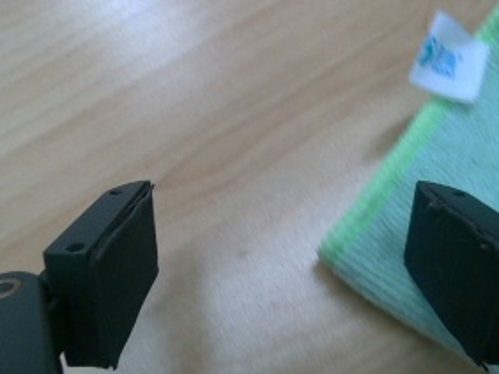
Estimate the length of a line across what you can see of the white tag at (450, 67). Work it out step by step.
Real size ~ 2.2 cm
Edges: (439, 94), (466, 32)
Size in pixels = sqrt((466 - 439)**2 + (94 - 32)**2) = 68 px
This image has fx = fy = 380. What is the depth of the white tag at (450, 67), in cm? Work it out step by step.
Distance from the camera = focal length * real size / size in pixels = 380 * 2.2 / 68 = 12.3 cm
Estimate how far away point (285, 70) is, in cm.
15.0
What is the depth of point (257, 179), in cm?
13.1
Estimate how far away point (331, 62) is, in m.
0.150
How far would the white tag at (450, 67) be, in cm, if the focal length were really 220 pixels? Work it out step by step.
Distance from the camera = focal length * real size / size in pixels = 220 * 2.2 / 68 = 7.1 cm
